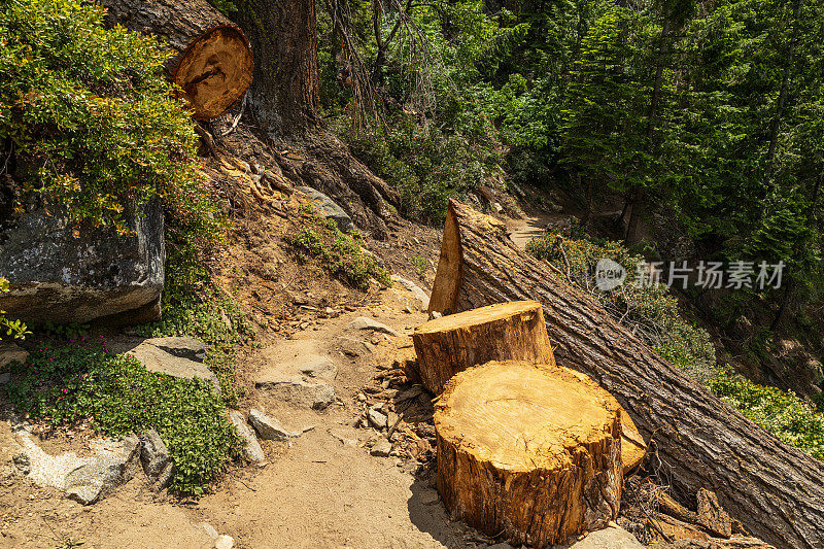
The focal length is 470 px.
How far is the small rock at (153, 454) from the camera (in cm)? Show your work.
Edge pixels: (145, 430), (160, 478)
Physical size ≈ 31.9 cm
Size in the image = √((160 - 145)² + (478 - 430)²) = 50 px
Depth = focal length × physical size / size in the image = 470 × 31.9 / 50 = 299.9 cm
